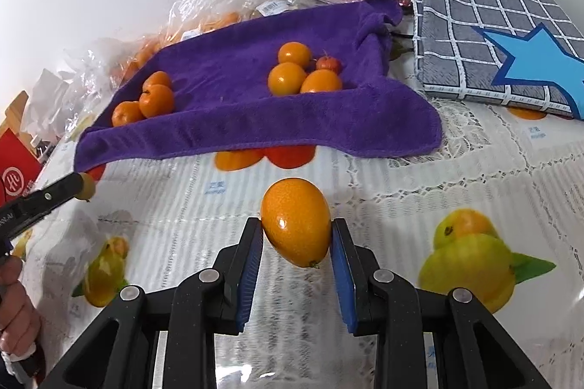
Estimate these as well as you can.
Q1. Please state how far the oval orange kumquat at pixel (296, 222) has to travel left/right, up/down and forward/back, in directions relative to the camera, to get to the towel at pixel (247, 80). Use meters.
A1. 0.05 metres to the left, 0.11 metres up, 0.17 metres forward.

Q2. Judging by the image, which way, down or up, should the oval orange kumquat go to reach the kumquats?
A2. Up.

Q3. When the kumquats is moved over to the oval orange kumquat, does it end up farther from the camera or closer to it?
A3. Closer.

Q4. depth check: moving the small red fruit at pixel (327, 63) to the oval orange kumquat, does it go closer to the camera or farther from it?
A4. Closer.

